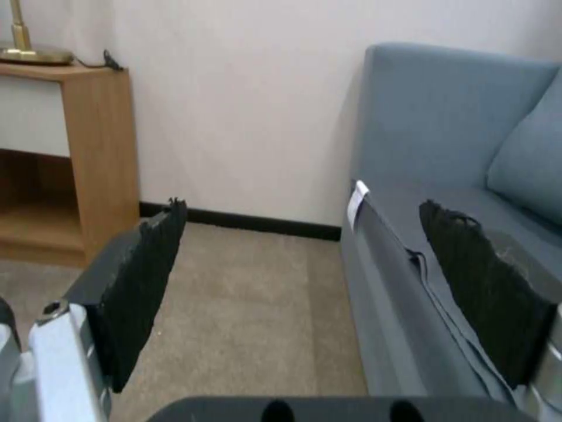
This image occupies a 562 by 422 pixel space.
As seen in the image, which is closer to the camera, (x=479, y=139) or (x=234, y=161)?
(x=479, y=139)

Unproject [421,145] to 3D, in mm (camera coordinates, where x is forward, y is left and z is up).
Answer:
(887, -436, 151)

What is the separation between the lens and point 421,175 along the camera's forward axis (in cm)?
90.1

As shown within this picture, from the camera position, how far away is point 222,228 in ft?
3.83

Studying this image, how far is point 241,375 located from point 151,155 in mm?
766

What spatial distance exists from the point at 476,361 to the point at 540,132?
2.113ft

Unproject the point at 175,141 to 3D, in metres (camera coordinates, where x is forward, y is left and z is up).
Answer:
(1.103, 0.407, 0.200)

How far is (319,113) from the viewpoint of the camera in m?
1.05

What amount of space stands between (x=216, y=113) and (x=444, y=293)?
2.933 feet

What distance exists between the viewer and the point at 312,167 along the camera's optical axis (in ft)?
3.63

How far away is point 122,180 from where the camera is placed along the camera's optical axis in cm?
103.1

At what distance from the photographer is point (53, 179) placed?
112.5 cm

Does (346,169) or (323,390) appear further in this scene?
(346,169)

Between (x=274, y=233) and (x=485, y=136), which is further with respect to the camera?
(x=274, y=233)

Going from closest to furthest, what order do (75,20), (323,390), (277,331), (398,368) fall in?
(398,368), (323,390), (277,331), (75,20)

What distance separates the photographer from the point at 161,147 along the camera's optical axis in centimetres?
111.2

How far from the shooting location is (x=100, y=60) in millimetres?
1037

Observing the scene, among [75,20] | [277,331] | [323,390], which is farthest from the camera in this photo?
[75,20]

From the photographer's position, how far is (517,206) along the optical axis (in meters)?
0.73

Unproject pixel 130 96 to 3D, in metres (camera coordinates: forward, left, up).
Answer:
(1.049, 0.554, 0.315)

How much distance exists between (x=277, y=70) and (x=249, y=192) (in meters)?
0.36

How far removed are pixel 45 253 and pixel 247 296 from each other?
0.63 metres

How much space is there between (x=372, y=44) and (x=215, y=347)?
0.87 meters
